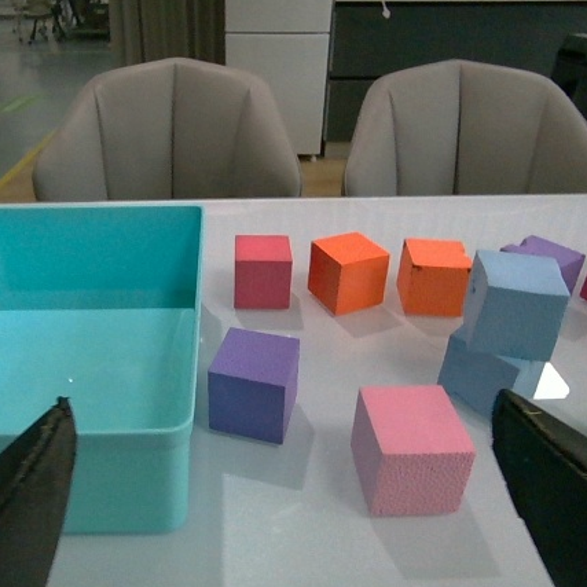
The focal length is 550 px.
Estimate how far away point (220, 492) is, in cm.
38.7
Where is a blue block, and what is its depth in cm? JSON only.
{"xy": [473, 378], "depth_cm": 44.1}
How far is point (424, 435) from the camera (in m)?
0.346
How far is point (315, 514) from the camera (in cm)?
37.1
